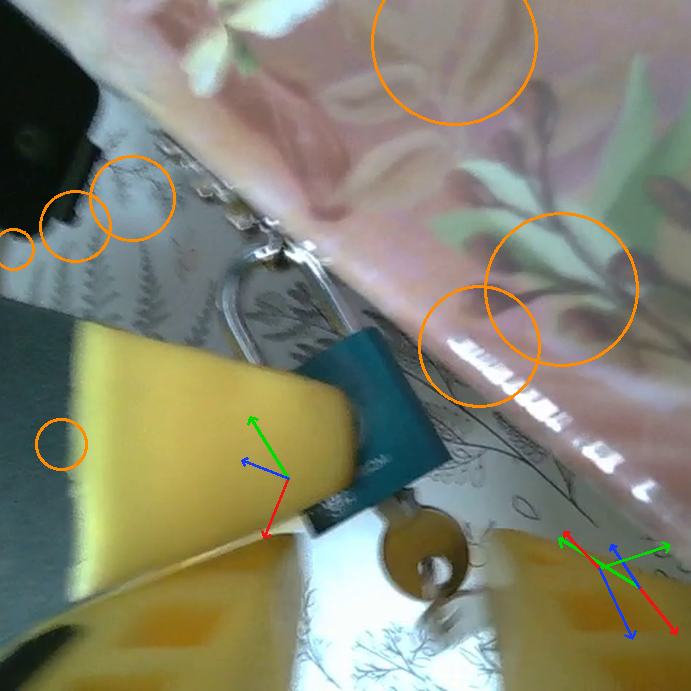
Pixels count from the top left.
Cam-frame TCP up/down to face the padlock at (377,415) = Up.
